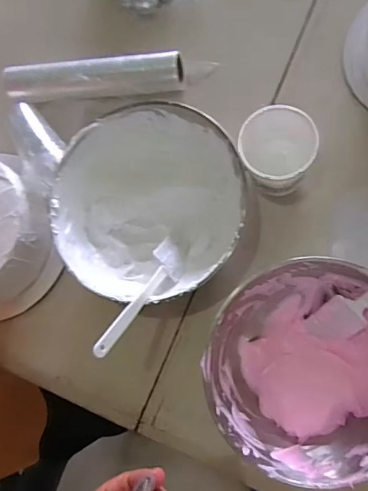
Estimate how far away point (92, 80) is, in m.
0.584
